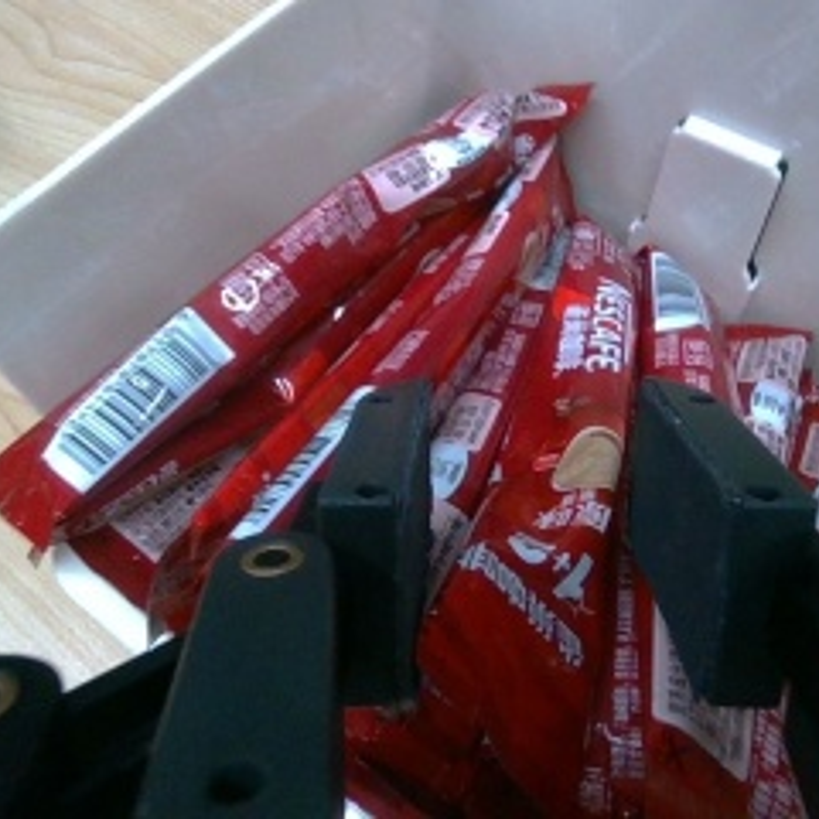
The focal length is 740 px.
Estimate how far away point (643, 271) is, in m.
0.177
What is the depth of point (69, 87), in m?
0.297
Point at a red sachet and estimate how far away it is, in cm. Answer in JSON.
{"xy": [206, 349], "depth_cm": 12.6}
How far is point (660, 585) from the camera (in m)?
0.083
